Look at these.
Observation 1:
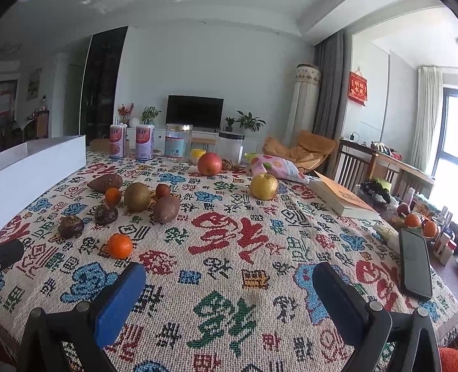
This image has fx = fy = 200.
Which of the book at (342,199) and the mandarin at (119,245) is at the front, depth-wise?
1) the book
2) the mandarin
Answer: 2
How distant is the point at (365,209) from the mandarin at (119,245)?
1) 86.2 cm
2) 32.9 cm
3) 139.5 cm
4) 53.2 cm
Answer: 4
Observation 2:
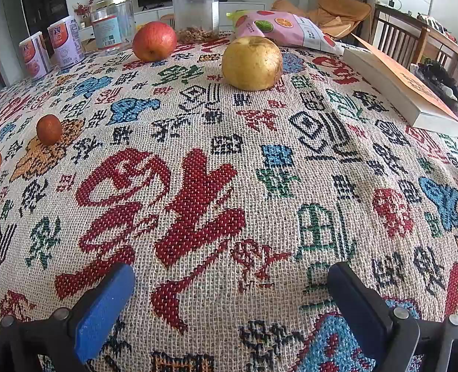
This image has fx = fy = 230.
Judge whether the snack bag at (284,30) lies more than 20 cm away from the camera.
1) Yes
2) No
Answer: 1
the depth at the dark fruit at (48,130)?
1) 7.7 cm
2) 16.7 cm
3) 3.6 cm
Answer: 2
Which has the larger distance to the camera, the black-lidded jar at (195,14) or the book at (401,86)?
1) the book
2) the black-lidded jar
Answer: 2
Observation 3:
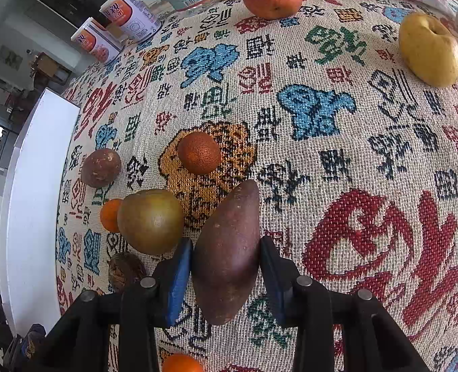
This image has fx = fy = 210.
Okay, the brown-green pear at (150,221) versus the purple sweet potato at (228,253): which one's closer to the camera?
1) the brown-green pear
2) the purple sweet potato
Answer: 2
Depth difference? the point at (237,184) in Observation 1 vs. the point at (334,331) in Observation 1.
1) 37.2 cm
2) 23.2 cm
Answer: 1
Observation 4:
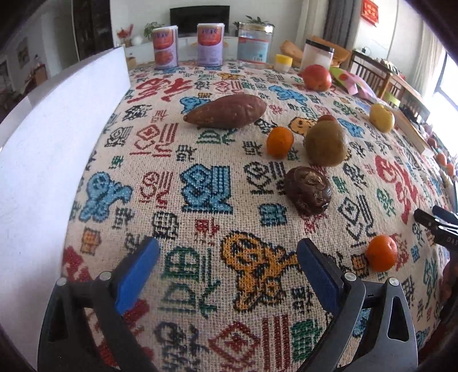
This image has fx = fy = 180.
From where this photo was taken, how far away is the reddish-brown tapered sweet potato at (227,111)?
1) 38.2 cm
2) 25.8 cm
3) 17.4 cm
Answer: 3
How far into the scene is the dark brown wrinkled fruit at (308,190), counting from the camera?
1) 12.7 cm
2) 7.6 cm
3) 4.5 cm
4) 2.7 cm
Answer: 1
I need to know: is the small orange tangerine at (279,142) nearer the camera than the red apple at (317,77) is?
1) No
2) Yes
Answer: 2
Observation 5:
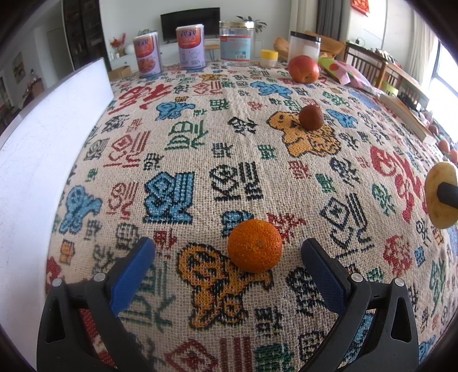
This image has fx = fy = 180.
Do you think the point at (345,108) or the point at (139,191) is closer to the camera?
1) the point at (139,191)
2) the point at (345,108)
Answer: 1
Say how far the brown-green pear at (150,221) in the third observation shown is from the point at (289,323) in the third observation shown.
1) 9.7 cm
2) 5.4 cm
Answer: 1
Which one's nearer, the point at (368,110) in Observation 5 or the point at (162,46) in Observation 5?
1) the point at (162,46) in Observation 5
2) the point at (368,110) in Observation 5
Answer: 2
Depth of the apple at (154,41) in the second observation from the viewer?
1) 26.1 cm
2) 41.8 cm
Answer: 1
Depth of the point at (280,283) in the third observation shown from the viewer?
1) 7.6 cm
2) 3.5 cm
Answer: 1
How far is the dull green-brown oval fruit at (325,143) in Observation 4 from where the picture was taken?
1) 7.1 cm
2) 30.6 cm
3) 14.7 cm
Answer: 3
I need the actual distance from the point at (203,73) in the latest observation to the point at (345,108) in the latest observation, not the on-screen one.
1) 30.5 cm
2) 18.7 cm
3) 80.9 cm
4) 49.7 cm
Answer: 1
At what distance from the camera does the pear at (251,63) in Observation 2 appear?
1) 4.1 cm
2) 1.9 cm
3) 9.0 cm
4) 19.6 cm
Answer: 4
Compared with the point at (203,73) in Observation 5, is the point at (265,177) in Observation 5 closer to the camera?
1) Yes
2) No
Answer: 1
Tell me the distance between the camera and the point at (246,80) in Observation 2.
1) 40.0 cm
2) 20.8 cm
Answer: 2
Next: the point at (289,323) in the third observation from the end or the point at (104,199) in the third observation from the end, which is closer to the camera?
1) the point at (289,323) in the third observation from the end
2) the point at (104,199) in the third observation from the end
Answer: 1
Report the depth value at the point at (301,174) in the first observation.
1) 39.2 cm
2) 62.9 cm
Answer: 2
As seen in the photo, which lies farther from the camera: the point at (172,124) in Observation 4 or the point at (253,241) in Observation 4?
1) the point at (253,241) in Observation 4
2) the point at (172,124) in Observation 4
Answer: 2
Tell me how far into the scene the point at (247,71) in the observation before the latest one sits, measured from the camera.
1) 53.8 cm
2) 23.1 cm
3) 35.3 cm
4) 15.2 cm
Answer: 3
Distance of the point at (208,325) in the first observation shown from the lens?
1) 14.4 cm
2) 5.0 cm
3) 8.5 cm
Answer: 1
